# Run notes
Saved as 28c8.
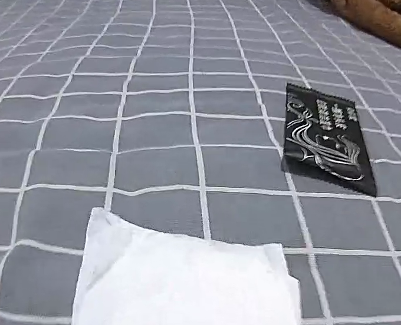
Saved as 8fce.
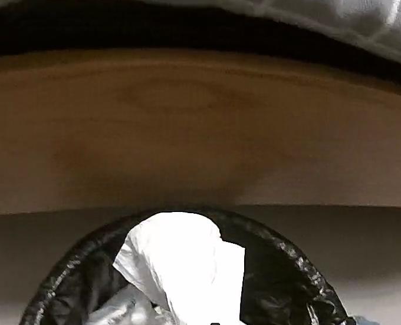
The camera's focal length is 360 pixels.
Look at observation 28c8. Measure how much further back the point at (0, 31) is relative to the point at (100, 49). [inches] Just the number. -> 3.3
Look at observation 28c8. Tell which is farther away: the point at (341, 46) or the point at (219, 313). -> point at (341, 46)
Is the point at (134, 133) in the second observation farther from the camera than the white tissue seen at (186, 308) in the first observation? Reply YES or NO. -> YES.
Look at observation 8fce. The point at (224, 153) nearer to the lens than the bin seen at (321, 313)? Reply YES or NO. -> YES.
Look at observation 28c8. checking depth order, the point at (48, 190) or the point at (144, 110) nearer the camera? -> point at (48, 190)
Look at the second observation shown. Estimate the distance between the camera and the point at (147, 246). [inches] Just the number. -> 4.8
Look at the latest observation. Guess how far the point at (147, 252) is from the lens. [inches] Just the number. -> 4.7
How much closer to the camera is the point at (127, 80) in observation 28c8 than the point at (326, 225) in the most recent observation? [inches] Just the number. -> 12.8
